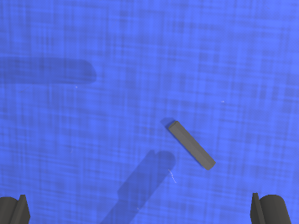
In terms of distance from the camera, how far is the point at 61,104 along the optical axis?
0.252 m

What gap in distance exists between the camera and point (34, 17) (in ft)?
0.787

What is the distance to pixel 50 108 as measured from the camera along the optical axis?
0.834 feet

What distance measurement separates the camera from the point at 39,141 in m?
0.263

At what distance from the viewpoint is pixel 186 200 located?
0.252 meters

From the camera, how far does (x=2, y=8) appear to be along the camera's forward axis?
0.242m

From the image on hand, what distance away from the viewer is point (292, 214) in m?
0.240

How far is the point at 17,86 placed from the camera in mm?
255

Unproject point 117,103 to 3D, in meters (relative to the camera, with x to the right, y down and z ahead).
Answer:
(-0.017, -0.005, 0.244)

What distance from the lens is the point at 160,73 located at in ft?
0.764
